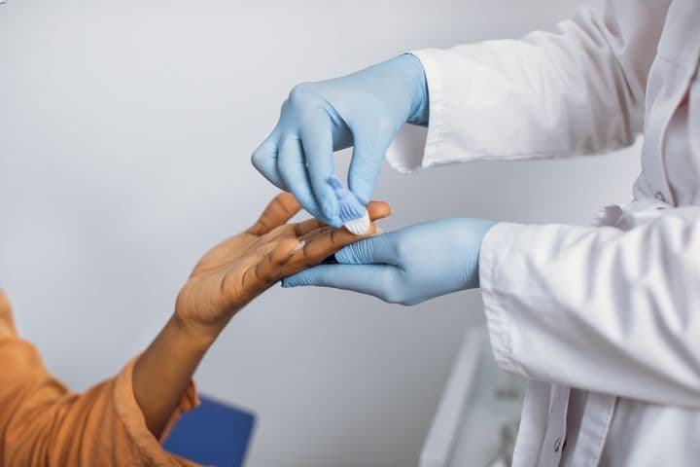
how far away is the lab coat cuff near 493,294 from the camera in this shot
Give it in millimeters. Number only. 1034
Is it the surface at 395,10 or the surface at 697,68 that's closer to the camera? surface at 697,68
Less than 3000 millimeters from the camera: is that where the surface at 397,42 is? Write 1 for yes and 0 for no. 1
